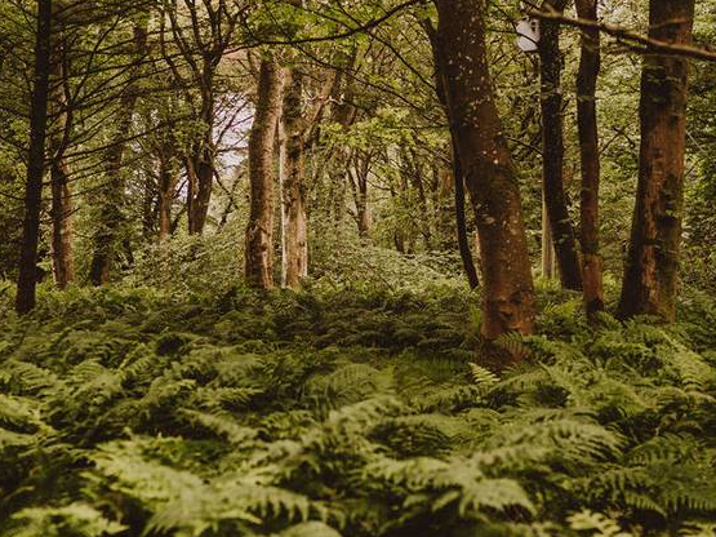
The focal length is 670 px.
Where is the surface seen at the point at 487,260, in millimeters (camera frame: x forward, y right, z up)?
(5967, 1117, 61)

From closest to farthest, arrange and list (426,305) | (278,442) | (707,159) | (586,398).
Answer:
(278,442), (586,398), (426,305), (707,159)

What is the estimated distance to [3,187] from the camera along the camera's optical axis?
1896cm

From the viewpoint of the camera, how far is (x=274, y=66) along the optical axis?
12654 millimetres

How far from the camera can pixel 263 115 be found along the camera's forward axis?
41.8 ft

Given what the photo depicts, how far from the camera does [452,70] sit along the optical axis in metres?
5.89

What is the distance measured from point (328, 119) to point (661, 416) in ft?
61.7

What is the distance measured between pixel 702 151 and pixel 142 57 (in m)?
9.73

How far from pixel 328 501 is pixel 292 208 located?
13050mm

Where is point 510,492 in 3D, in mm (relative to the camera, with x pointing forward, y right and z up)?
(2717, 619, -918)

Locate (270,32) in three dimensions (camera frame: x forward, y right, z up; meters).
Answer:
(9.40, -1.22, 3.20)

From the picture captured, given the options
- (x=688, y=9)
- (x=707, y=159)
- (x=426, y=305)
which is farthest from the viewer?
(x=707, y=159)

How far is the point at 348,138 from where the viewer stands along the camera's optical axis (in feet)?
48.3

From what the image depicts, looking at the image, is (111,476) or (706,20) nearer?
(111,476)

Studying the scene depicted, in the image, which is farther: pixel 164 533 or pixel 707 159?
pixel 707 159

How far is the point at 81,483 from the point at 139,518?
0.57 meters

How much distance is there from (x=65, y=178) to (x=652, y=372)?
343 inches

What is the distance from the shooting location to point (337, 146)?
930 inches

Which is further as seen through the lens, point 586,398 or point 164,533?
point 586,398

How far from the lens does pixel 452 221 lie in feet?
95.6

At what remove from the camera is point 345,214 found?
25.0m

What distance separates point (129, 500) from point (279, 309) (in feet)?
20.2

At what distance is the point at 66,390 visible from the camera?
4.32m
